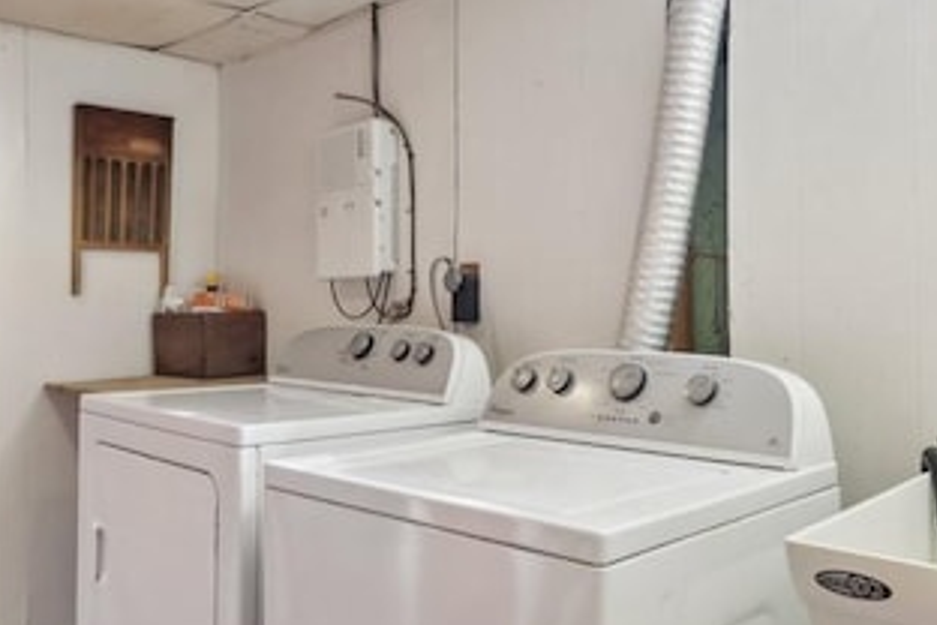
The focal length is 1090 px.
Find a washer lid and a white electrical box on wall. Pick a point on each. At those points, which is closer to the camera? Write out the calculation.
Washer lid: at (542, 491), depth ≈ 173.4 cm
White electrical box on wall: at (358, 202), depth ≈ 302.6 cm
Depths: 173.4 < 302.6
Answer: washer lid
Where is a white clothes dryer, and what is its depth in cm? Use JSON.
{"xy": [208, 581], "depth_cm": 209.4}
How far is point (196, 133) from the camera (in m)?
3.694
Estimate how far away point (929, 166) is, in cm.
204.0
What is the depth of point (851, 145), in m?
2.141
